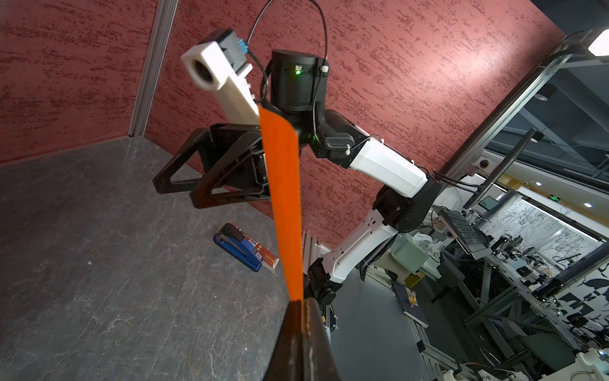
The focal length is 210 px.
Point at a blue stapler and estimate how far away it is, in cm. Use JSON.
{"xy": [231, 240], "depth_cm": 60.7}
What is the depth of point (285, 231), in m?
0.077
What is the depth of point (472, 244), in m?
0.722
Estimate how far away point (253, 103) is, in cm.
22.2
